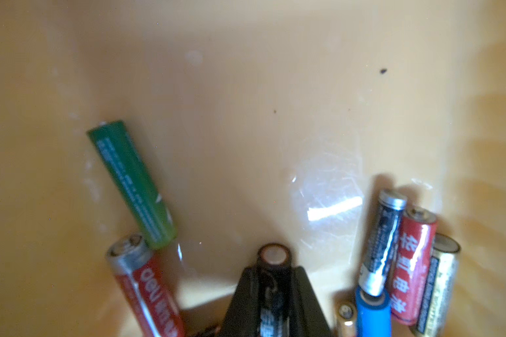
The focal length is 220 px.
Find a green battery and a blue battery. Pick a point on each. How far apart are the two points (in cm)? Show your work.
Green battery: pixel (131, 185), depth ≈ 7.4 cm
Blue battery: pixel (372, 318), depth ≈ 9.4 cm
Difference across the image ≈ 10.6 cm
Depth difference = 9.4 − 7.4 = 2.0 cm
Straight-line distance = √(difference across the image² + depth difference²) = √(10.6² + 2.0²) = 10.8 cm
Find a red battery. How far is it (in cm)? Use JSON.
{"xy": [144, 295], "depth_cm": 8.2}
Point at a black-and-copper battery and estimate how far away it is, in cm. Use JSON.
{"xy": [274, 261], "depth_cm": 8.3}
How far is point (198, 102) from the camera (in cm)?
7.7
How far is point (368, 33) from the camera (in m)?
0.075
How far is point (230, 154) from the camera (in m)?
0.083
